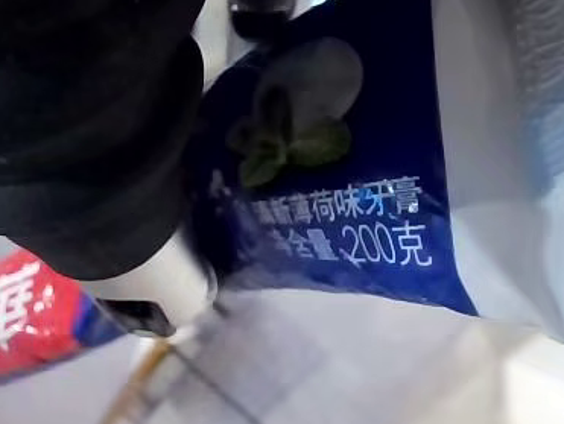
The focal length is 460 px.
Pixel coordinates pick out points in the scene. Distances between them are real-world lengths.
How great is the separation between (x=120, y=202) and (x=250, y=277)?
0.047m

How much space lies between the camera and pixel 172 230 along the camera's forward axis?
92mm

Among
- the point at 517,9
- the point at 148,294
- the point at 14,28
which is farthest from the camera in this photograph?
the point at 148,294

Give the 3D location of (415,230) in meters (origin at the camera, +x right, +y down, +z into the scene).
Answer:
(0.024, 0.003, 0.088)

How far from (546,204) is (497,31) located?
0.093 ft

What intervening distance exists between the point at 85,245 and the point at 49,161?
0.021 metres

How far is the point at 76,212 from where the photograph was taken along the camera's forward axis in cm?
7.3

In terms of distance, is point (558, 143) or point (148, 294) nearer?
point (558, 143)

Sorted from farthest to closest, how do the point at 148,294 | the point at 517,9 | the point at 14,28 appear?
1. the point at 148,294
2. the point at 517,9
3. the point at 14,28

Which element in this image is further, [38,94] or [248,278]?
[248,278]

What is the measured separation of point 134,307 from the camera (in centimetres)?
10.8

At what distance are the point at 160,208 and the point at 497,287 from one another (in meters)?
0.061

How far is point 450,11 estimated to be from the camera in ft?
0.252

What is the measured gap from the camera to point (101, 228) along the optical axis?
0.078 metres

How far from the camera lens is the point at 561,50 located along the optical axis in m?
0.076

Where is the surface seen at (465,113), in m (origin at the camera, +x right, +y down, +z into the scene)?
(0.030, -0.016, 0.079)

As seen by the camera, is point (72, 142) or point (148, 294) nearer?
point (72, 142)

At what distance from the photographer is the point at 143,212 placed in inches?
3.24

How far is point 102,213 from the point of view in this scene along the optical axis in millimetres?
76

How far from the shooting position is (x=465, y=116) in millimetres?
79

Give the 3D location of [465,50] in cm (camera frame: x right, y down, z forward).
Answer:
(2.9, -2.6, 7.7)

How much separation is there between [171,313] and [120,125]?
0.199 feet
